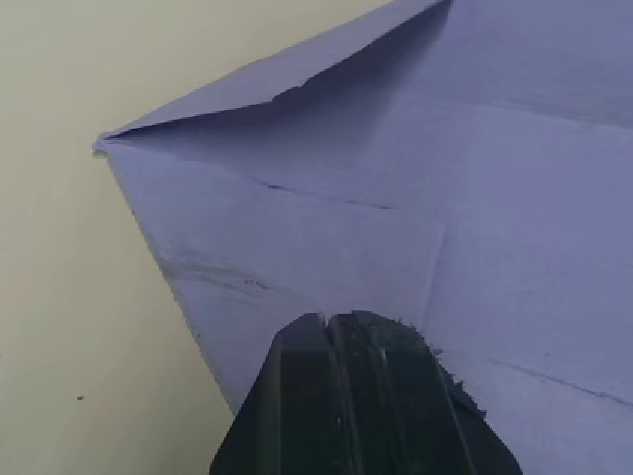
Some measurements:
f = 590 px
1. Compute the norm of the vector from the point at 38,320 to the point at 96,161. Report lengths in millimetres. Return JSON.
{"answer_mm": 37}
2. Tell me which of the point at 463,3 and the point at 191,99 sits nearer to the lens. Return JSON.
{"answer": "point at 191,99"}
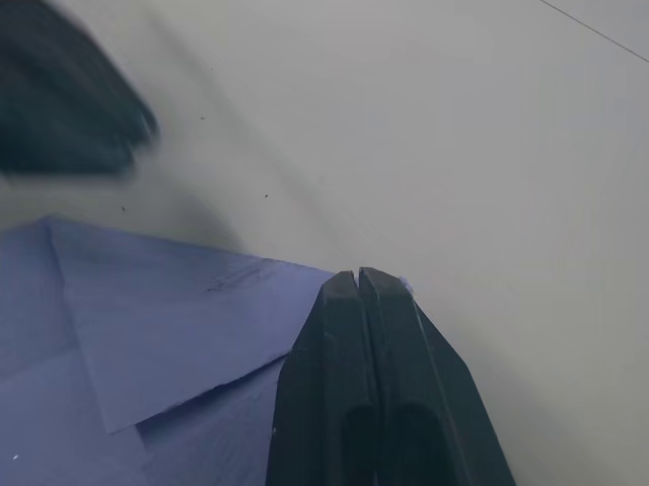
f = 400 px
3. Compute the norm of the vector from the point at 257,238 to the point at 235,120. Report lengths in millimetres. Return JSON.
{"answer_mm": 57}
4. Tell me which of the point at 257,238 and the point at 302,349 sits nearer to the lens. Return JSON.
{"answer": "point at 302,349"}
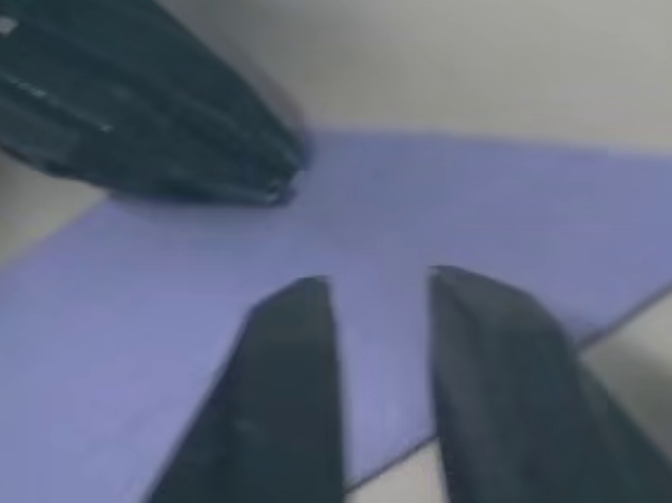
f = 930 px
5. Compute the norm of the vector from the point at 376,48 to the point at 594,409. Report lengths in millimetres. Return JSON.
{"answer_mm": 94}
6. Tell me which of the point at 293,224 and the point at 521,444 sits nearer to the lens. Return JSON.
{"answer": "point at 521,444"}
